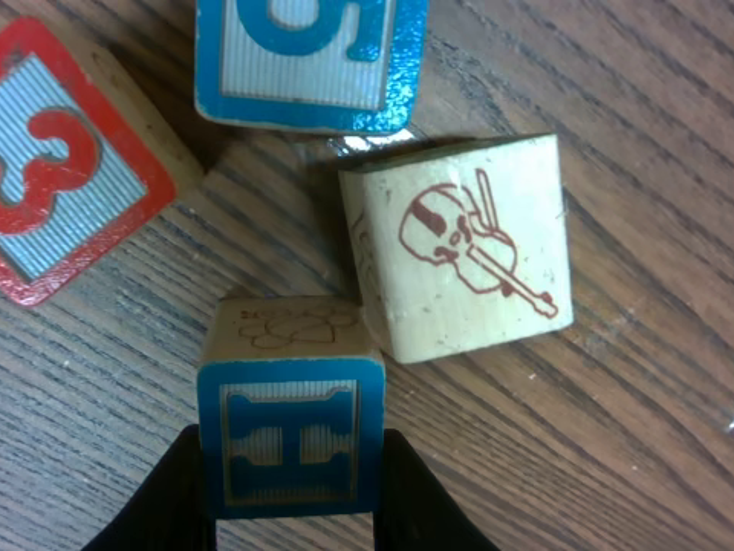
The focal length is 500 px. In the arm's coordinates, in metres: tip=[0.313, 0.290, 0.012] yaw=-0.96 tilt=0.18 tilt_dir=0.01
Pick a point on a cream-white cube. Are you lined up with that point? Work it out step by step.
Cream-white cube: at (454, 207)
Where the gripper would land: (308, 455)
Offset right in the image: about 0.020 m
Offset up in the image: about 0.049 m
Image right, in the arm's axes = (cos(yaw), sin(yaw)) = (cos(-0.96), sin(-0.96)) = (0.574, -0.819)
Image up, in the arm's axes = (-sin(yaw), cos(yaw)) = (0.819, 0.574)
Move = offset right * image right + offset up * image up = 0.020 * (0.574, -0.819) + 0.049 * (0.819, 0.574) = (0.052, 0.012) m
Goal = tip + move = (0.313, 0.290) + (0.052, 0.012) = (0.365, 0.302) m
Distance to move = sqrt(0.052^2 + 0.012^2) = 0.053 m
Lined up (within 0.02 m)? 0.053 >= 0.02, so no
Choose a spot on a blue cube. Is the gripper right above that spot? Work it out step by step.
Blue cube: at (291, 375)
Where the gripper would land: (308, 455)
Offset right in the image: about -0.004 m
Offset up in the image: about 0.022 m
Image right, in the arm's axes = (cos(yaw), sin(yaw)) = (cos(-0.96), sin(-0.96)) = (0.574, -0.819)
Image up, in the arm's axes = (-sin(yaw), cos(yaw)) = (0.819, 0.574)
Move = offset right * image right + offset up * image up = -0.004 * (0.574, -0.819) + 0.022 * (0.819, 0.574) = (0.016, 0.016) m
Goal = tip + move = (0.313, 0.290) + (0.016, 0.016) = (0.329, 0.306) m
Distance to move = sqrt(0.016^2 + 0.016^2) = 0.023 m
Lined up (within 0.02 m)? 0.023 >= 0.02, so no
